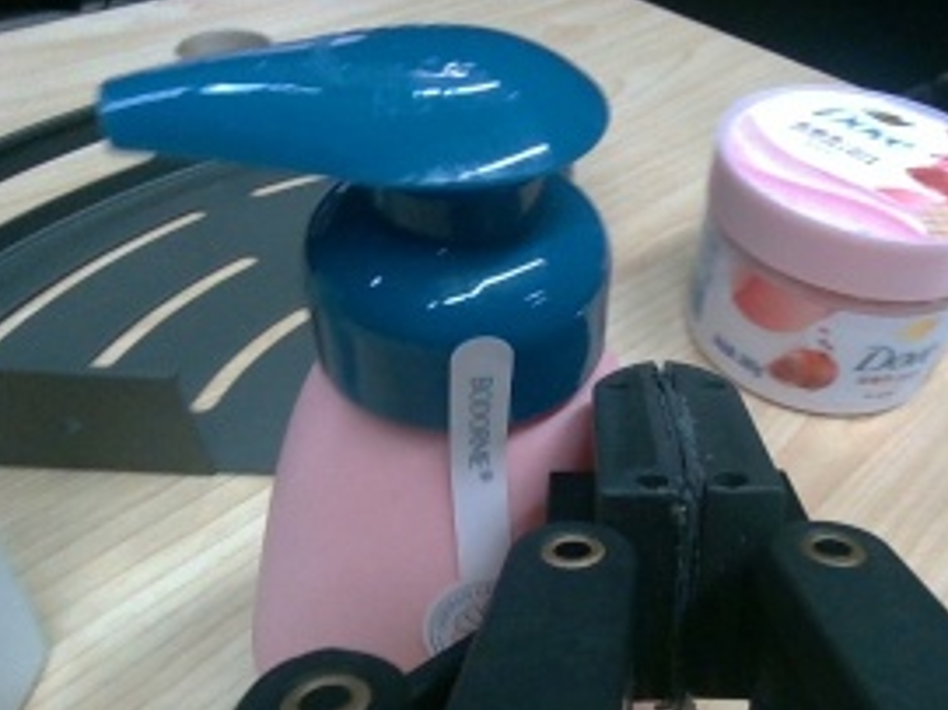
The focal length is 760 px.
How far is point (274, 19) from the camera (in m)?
0.45
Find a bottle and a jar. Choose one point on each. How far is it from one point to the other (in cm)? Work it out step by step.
Bottle: pixel (404, 389), depth ≈ 8.7 cm
Jar: pixel (869, 201), depth ≈ 21.4 cm
Offset in the image plane ≈ 11.5 cm
Depth offset = 21.4 − 8.7 = 12.7 cm
Straight-line distance = √(offset in the image plane² + depth offset²) = √(11.5² + 12.7²) = 17.1 cm
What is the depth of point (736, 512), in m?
0.08
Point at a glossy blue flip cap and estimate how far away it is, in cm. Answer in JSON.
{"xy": [274, 110], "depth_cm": 7.0}
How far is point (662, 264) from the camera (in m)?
0.31
